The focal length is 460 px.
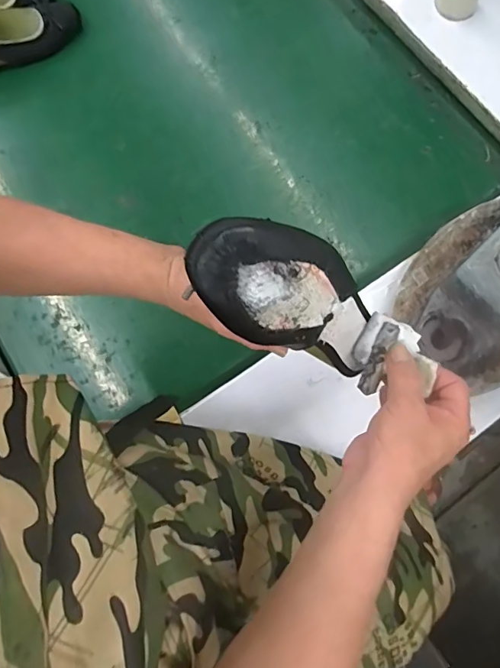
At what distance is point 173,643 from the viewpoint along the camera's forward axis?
0.390 m

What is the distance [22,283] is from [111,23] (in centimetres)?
68.8

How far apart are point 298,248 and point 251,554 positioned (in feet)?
1.039

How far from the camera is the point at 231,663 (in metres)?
0.335

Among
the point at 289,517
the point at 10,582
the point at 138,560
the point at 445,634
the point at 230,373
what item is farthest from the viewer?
the point at 445,634

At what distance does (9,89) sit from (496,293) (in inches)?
33.89

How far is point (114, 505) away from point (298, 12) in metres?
0.894

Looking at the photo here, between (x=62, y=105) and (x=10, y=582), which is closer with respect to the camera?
(x=10, y=582)

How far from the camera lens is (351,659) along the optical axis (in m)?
0.307

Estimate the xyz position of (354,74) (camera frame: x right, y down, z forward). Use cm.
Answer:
(19.0, -47.0, 78.8)

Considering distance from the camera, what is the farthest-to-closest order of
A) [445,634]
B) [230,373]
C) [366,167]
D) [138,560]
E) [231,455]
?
[445,634] > [366,167] > [230,373] > [231,455] > [138,560]

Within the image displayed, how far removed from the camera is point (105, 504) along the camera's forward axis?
313 mm

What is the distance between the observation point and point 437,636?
1290 millimetres

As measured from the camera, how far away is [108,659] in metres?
0.271

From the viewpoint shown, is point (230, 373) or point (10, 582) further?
point (230, 373)

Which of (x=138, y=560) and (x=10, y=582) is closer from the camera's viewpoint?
(x=10, y=582)

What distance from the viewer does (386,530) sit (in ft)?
1.066

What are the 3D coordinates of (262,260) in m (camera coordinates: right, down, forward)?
(0.009, -0.046, 0.280)

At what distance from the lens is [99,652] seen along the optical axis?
0.896 ft

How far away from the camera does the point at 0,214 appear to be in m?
0.376

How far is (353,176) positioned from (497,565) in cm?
116.8

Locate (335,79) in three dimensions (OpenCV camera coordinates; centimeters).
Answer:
(15.7, -46.3, 79.7)

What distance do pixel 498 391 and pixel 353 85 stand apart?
0.571 metres
